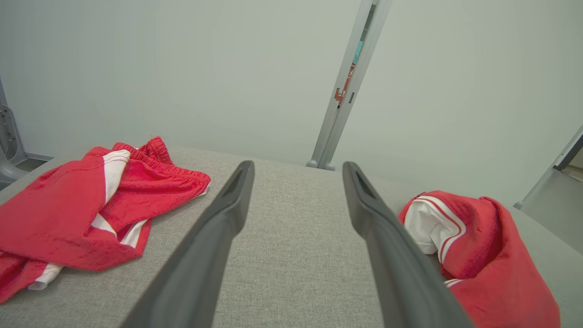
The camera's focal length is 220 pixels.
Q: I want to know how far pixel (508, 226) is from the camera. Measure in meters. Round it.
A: 0.22 m
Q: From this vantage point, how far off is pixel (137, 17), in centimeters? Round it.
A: 55 cm
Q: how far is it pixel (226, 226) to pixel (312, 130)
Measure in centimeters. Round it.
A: 67 cm
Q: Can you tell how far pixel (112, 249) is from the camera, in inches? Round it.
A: 8 in
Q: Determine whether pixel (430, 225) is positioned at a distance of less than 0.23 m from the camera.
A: no
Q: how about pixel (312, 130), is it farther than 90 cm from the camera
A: no
